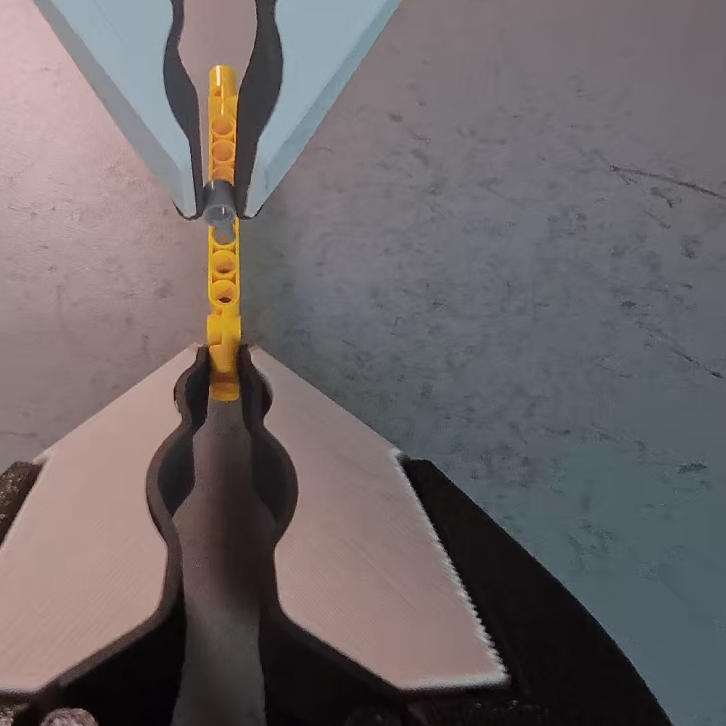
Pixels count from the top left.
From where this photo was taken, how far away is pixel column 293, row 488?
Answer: 9.3cm.
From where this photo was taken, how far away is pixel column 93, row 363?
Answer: 15.2cm.
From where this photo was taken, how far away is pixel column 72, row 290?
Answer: 15.9cm.
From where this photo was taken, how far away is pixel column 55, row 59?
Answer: 18.5cm.
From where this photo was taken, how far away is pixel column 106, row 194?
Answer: 17.1cm.
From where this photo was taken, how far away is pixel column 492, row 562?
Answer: 8.3cm.
